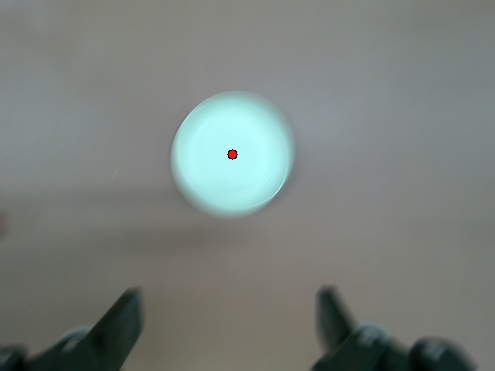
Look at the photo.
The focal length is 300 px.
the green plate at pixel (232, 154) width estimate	22.5 cm.
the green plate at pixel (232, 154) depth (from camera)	58.9 cm.
